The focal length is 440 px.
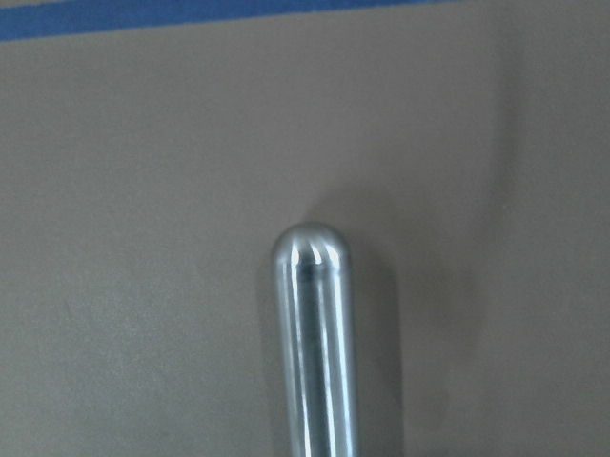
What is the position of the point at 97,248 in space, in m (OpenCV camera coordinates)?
(-0.076, 0.007, 0.163)

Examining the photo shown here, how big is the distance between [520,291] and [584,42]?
2.81 inches

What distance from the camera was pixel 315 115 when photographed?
13.3 cm

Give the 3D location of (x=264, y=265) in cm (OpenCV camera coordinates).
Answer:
(-1.4, 1.2, 15.2)

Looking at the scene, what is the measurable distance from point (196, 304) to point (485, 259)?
100 millimetres

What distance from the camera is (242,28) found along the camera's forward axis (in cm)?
12.9

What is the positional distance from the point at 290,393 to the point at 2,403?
0.144 m

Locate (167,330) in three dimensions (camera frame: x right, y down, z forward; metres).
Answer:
(-0.053, 0.038, 0.169)

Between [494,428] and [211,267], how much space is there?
0.114 m

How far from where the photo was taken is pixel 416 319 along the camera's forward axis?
0.147m

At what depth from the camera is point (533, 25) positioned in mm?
115

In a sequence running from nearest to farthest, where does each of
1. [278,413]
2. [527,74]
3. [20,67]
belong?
[527,74] → [20,67] → [278,413]

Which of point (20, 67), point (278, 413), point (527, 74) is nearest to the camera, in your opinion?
point (527, 74)

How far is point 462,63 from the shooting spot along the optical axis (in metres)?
0.121

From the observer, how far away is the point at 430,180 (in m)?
0.132

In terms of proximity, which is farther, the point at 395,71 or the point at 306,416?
the point at 306,416

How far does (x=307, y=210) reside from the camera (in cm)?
14.3

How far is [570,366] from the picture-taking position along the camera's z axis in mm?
140

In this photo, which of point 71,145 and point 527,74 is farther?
point 71,145

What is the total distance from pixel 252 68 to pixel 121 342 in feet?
0.384

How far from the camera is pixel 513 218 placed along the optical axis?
0.131 m

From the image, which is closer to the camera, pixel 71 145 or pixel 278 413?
pixel 71 145

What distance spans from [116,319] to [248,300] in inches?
2.18
